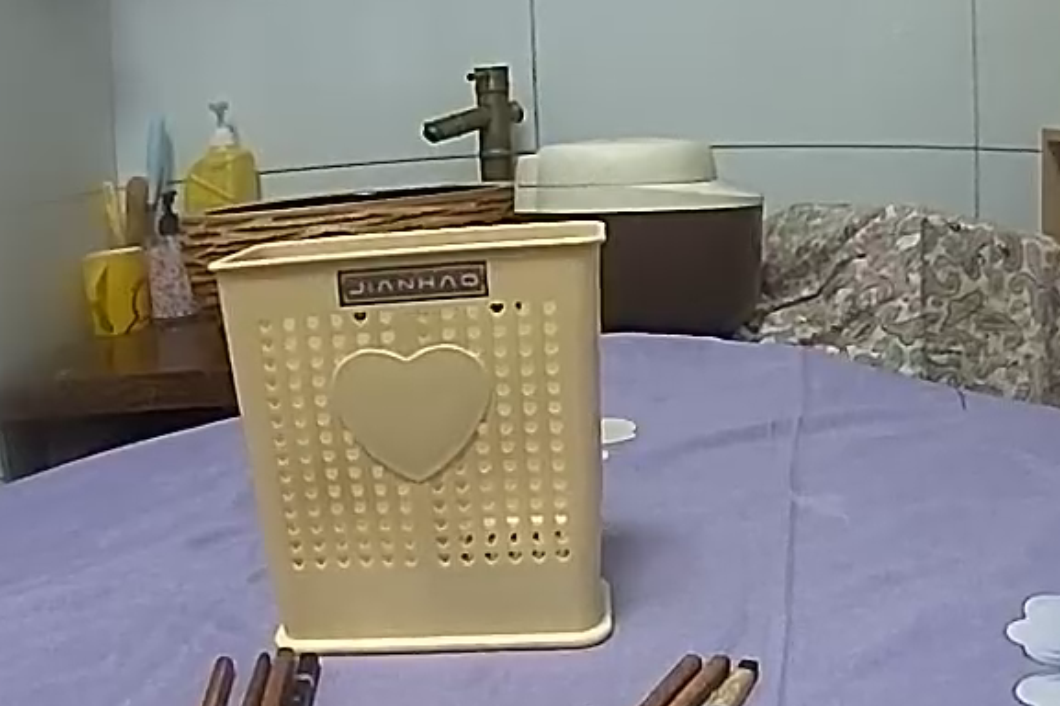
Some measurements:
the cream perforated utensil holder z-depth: 396 millimeters
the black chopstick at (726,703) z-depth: 371 millimeters
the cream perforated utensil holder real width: 130 millimeters
